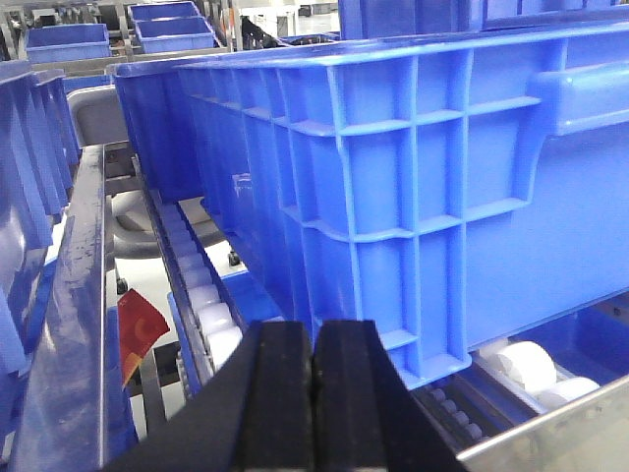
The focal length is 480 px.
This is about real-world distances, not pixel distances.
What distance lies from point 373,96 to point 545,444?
0.557 ft

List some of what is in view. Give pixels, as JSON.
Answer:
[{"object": "red card", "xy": [139, 329]}]

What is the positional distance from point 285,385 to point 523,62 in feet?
0.628

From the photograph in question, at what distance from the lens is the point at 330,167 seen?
0.701 ft

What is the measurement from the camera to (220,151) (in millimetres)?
410

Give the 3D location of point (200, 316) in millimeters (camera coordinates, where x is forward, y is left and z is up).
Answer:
(358, 76, -75)

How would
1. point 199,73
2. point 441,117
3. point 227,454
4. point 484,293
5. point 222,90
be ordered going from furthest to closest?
point 199,73, point 222,90, point 484,293, point 441,117, point 227,454

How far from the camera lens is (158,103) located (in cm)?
55.7

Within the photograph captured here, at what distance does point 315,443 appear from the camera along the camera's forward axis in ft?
0.238

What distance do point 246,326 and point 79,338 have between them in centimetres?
10.4

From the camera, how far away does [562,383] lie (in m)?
0.300

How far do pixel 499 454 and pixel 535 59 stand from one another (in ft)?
0.565

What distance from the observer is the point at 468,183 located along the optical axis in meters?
0.228

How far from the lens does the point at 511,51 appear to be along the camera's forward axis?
0.691ft

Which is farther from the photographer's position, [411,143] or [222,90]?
[222,90]

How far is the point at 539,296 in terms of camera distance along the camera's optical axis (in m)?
0.276

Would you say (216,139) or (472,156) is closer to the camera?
(472,156)

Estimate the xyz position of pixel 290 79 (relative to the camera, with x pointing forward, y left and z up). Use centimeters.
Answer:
(22.3, 0.6, 6.2)
